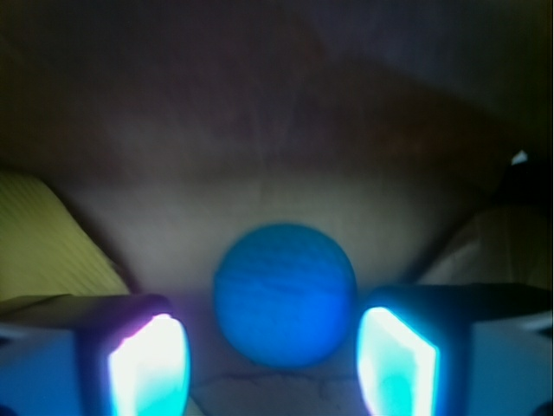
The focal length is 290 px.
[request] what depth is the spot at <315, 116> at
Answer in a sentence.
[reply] The spot at <315, 116> is at a depth of 8.2 centimetres.
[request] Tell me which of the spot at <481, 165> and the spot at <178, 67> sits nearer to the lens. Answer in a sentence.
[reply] In the comparison between the spot at <481, 165> and the spot at <178, 67>, the closer to the camera is the spot at <178, 67>.
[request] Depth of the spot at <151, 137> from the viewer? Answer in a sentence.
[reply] The depth of the spot at <151, 137> is 8.3 centimetres.
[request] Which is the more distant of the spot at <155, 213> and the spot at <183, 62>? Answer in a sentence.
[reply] In terms of distance to the camera, between the spot at <155, 213> and the spot at <183, 62> the larger belongs to the spot at <155, 213>.
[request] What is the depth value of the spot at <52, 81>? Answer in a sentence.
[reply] The range from the camera to the spot at <52, 81> is 6.6 centimetres.
